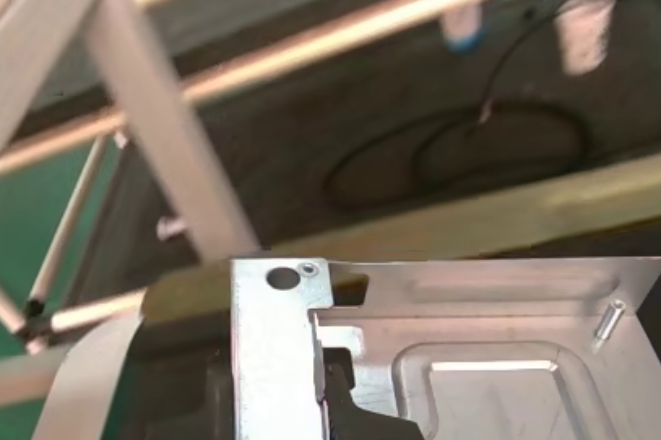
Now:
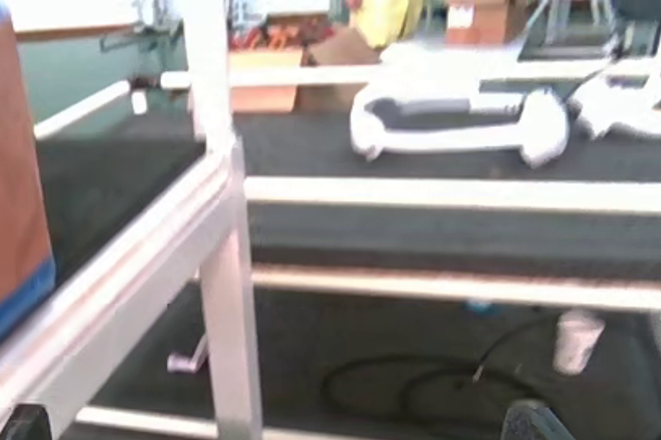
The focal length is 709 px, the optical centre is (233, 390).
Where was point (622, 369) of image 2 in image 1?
[647, 42]
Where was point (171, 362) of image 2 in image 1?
[161, 230]
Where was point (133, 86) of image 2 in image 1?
out of view
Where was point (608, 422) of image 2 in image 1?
[646, 107]
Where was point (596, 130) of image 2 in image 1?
out of view
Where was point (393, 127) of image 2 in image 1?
out of view
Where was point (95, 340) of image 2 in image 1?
out of view
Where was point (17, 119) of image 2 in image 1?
out of view
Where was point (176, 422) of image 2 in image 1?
hidden
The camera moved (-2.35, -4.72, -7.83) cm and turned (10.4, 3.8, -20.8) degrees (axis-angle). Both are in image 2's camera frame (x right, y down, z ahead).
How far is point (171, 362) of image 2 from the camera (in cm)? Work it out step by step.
In image 1: (161, 230)
Lens distortion: small
With the camera's turn undone = (161, 230) rotated by (-10.4, -3.8, 20.8) degrees = (154, 335)
Parallax in y = 335 - 362 = -27 px
Pixels from centre = 335 - 390 = -55 px
Depth = (focal length * move down - pixels from centre * move ahead) / parallax = (709 * (-4.72) - (-55) * (-7.83)) / (-27) = (-3346.48 - 430.65) / (-27) = -3777.13 / (-27) = 139.9 cm
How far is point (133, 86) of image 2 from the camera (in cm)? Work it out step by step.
In image 1: out of view, so can't triangulate
Depth ≈ 150.4 cm
